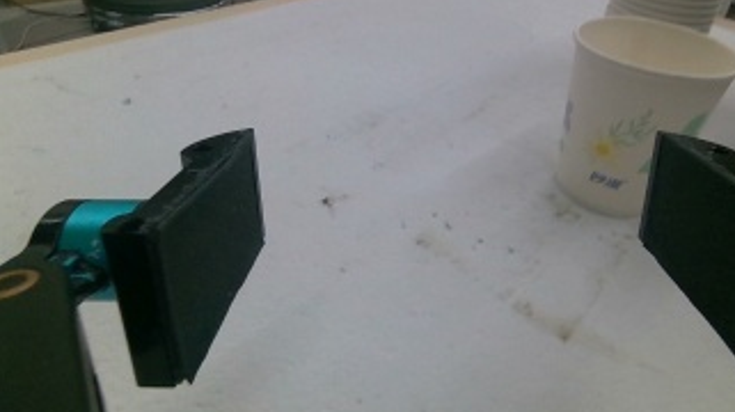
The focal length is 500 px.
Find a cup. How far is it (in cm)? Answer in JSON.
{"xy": [656, 72], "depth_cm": 20.1}
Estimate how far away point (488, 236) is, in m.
0.230
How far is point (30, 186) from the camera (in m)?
0.232
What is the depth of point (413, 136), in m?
0.295
